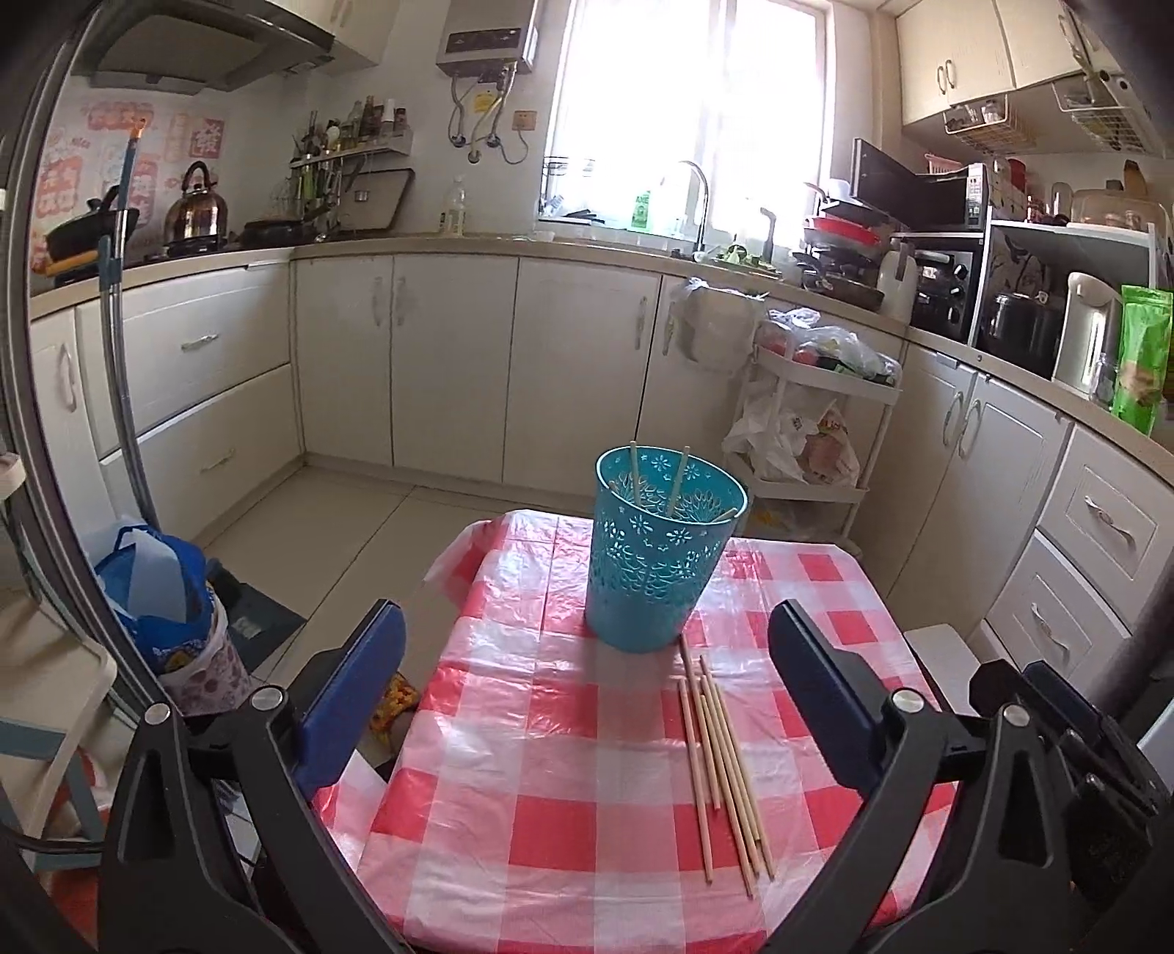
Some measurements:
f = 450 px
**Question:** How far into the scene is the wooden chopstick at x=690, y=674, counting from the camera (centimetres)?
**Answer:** 37.4

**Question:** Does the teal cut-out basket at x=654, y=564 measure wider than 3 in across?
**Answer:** yes

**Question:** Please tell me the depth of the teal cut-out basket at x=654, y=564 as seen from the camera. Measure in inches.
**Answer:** 13.4

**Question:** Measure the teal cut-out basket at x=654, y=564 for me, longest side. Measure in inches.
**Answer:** 7.4

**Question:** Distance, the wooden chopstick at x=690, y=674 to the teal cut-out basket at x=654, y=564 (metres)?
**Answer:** 0.124

